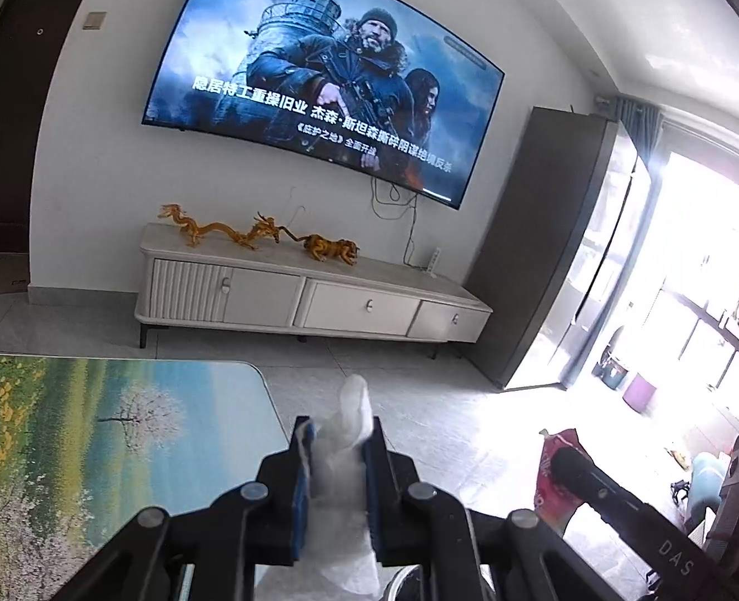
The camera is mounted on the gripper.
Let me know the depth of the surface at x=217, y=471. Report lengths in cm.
32.8 centimeters, roughly.
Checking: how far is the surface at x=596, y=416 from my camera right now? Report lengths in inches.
I'd say 83.7 inches.
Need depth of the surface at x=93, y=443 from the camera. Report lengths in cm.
It's about 27.2 centimeters away.
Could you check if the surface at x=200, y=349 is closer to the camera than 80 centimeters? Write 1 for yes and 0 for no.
0
